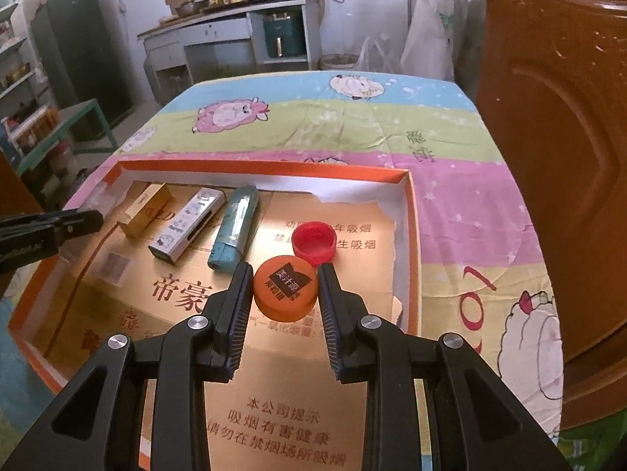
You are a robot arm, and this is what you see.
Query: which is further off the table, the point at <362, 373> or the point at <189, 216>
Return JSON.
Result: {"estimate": "point at <362, 373>"}
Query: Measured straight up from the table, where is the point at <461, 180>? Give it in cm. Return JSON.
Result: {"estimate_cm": 0.0}
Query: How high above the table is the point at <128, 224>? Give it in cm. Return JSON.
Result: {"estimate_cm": 2.2}
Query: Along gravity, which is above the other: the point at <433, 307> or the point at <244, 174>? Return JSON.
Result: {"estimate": "point at <244, 174>"}
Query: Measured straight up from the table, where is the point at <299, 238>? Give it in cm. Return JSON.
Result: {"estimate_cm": 1.7}
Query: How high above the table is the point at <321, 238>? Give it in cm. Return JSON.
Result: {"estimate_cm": 1.5}
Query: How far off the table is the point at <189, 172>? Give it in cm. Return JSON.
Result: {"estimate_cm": 2.1}
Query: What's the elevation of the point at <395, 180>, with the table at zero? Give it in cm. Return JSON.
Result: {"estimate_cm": 2.8}
